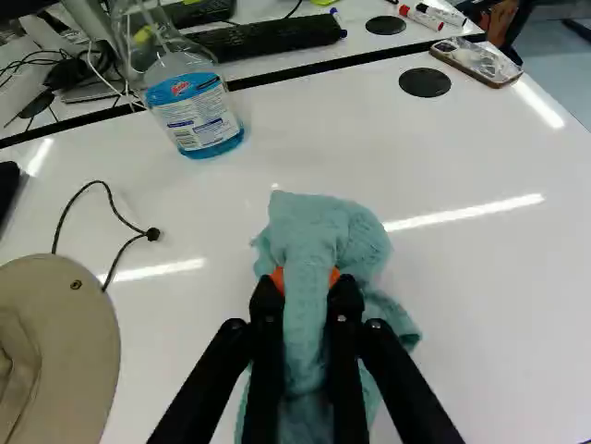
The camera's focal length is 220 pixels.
As for the spot at (x=479, y=72) and the spot at (x=158, y=325), the farther away is the spot at (x=479, y=72).
Of the spot at (x=497, y=71) and the spot at (x=64, y=92), the one nearer the lens is the spot at (x=497, y=71).
Relative to the camera, the spot at (x=53, y=243) sits at a depth of 305 mm.
